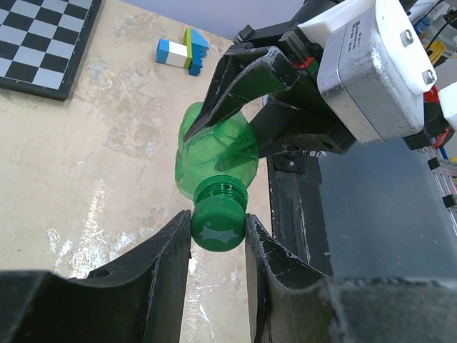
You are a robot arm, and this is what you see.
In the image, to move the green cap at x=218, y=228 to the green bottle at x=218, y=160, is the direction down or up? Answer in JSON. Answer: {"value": "up"}
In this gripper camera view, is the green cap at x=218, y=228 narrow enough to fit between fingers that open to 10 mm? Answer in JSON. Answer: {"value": false}
